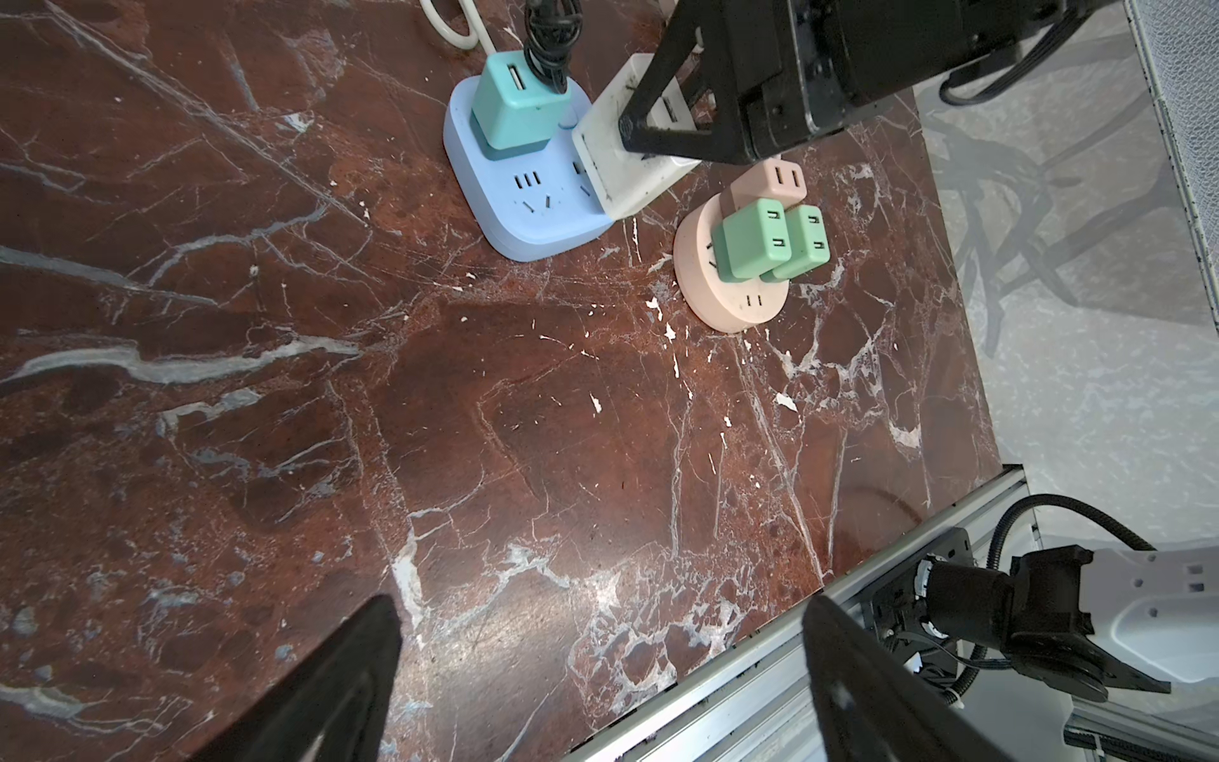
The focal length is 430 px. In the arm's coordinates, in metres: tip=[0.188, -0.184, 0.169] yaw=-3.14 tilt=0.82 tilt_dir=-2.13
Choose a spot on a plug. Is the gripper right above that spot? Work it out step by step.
Plug: at (627, 157)
Going straight down, the gripper lands at: (453, 537)
Error right in the image ~ 0.061 m
Error up in the image ~ 0.184 m
Image right, in the arm's axes = (cos(yaw), sin(yaw)) = (cos(-3.14), sin(-3.14)) = (-1.000, -0.002)
Image up, in the arm's axes = (-sin(yaw), cos(yaw)) = (0.002, -1.000)
Move = error right * image right + error up * image up = 0.061 * (-1.000, -0.002) + 0.184 * (0.002, -1.000) = (-0.061, -0.184) m
Goal = tip + move = (0.188, -0.184) + (-0.061, -0.184) = (0.127, -0.368) m
Length of the move = sqrt((-0.061)**2 + (-0.184)**2) = 0.194 m
Lined up (within 0.02 m)? 0.194 >= 0.02, so no
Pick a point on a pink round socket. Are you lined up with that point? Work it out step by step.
Pink round socket: at (745, 307)
Going straight down, the gripper lands at: (453, 537)
Error right in the image ~ 0.198 m
Error up in the image ~ 0.147 m
Image right, in the arm's axes = (cos(yaw), sin(yaw)) = (cos(-3.14), sin(-3.14)) = (-1.000, -0.002)
Image up, in the arm's axes = (-sin(yaw), cos(yaw)) = (0.002, -1.000)
Move = error right * image right + error up * image up = 0.198 * (-1.000, -0.002) + 0.147 * (0.002, -1.000) = (-0.198, -0.147) m
Goal = tip + move = (0.188, -0.184) + (-0.198, -0.147) = (-0.010, -0.331) m
Length of the move = sqrt((-0.198)**2 + (-0.147)**2) = 0.247 m
Lined up (within 0.02 m)? 0.247 >= 0.02, so no
